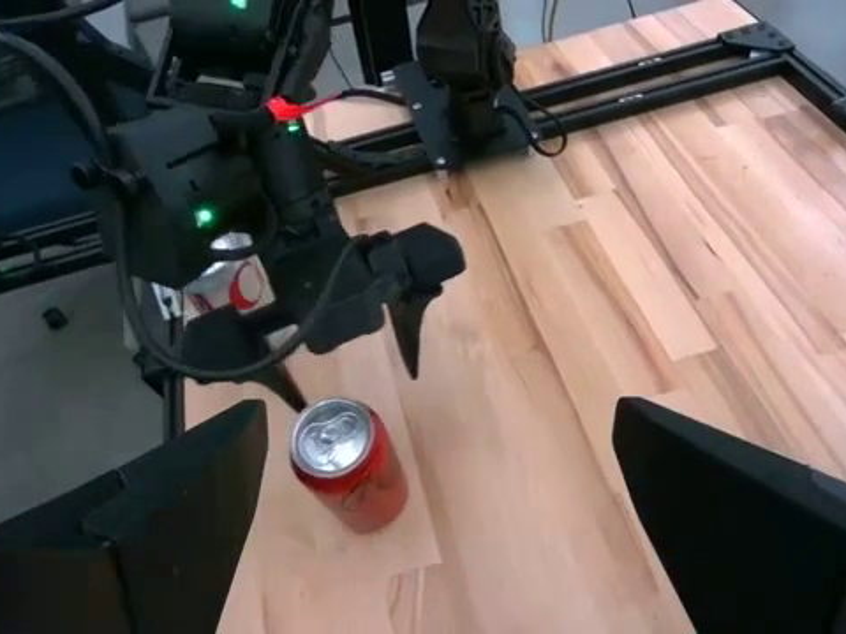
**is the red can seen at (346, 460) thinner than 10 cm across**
yes

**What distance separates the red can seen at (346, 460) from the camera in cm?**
approx. 34.6 cm

